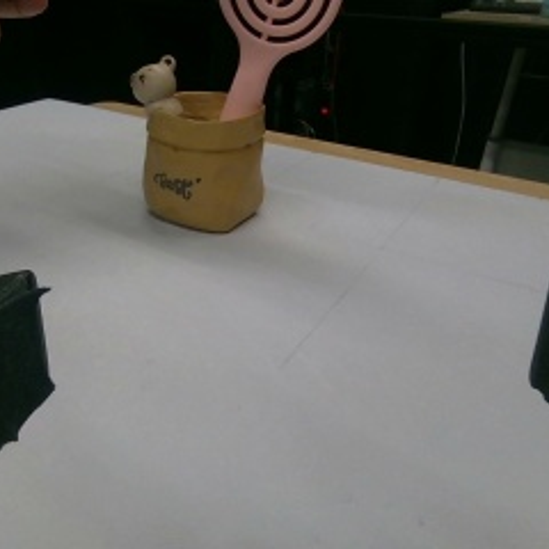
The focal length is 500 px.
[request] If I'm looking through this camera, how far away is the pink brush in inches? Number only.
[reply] 11.3
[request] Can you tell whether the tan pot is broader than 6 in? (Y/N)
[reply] N
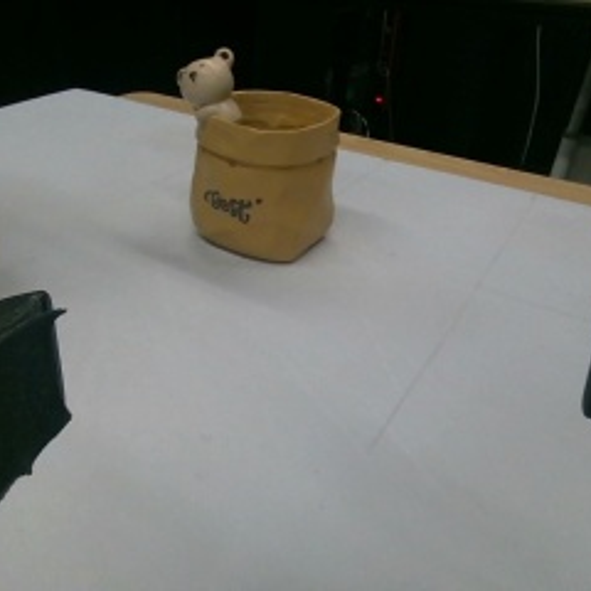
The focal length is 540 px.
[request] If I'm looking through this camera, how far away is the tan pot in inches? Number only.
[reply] 10.6
